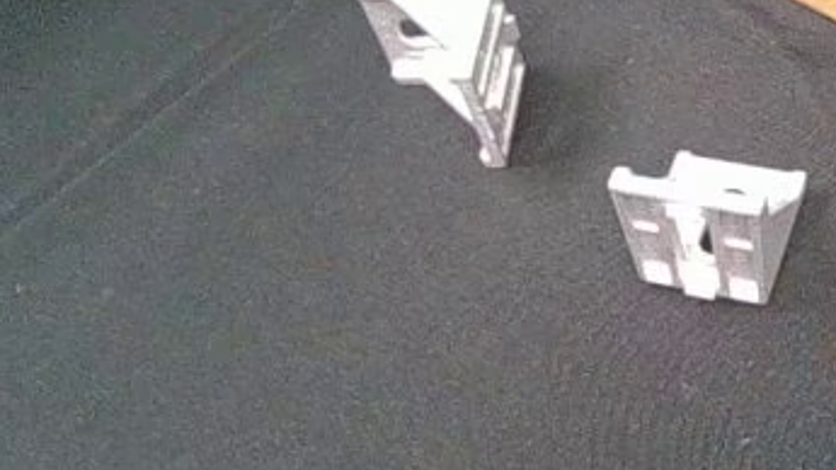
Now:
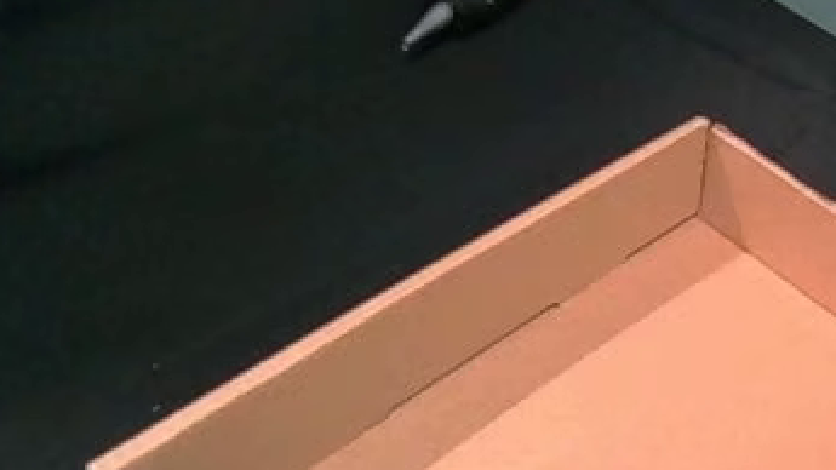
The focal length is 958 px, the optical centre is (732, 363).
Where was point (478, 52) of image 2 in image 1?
out of view
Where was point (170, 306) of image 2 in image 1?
out of view
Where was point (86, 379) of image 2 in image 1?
out of view
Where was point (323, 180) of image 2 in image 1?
out of view
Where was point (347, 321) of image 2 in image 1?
out of view
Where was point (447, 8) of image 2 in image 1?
out of view
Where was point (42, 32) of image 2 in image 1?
out of view
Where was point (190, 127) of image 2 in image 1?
out of view
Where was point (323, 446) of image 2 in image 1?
out of view
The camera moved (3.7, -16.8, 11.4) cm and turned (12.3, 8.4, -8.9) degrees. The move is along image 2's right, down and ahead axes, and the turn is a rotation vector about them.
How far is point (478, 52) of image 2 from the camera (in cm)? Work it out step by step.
Same point in image 1: out of view, so can't triangulate
Estimated depth ≈ 38.6 cm
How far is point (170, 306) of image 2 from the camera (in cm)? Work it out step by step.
Same point in image 1: out of view, so can't triangulate
Estimated depth ≈ 28.6 cm
